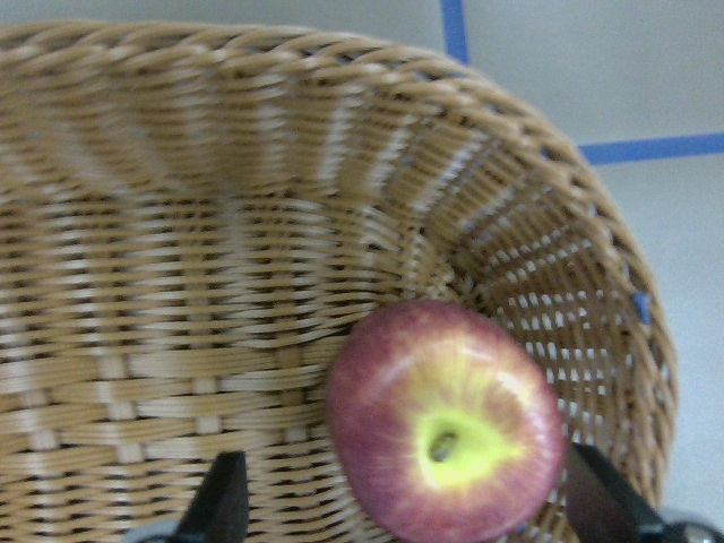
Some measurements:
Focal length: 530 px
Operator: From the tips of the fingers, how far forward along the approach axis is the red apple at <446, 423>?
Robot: 0.2 in
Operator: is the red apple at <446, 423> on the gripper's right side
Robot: yes
